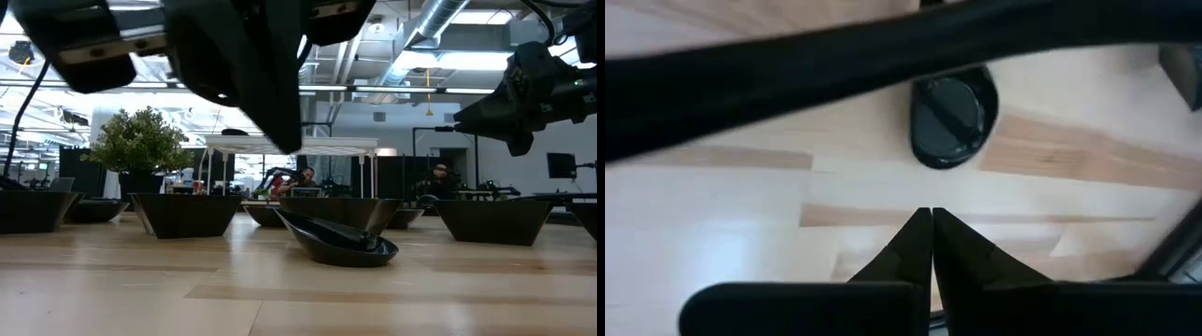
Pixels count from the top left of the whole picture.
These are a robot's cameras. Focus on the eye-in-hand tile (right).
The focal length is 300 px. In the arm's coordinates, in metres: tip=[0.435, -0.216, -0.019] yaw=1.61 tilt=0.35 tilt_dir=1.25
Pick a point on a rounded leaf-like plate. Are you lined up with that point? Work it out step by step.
Rounded leaf-like plate: pixel (952, 118)
Where the gripper would land: (888, 160)
Offset right in the image ≈ 0.031 m
Offset up in the image ≈ 0.022 m
Image right, in the arm's axes = (cos(yaw), sin(yaw)) = (cos(1.61), sin(1.61)) = (-0.039, 0.999)
Image up, in the arm's axes = (-sin(yaw), cos(yaw)) = (-0.999, -0.039)
Move = offset right · image right + offset up · image up = 0.031 · (-0.039, 0.999) + 0.022 · (-0.999, -0.039) = (-0.023, 0.030) m
New position = tip + move = (0.435, -0.216) + (-0.023, 0.030) = (0.412, -0.186) m
Distance to move = √((-0.023)² + 0.030²) = 0.038 m
Lined up (within 0.02 m)? 0.038 ≥ 0.02, so no
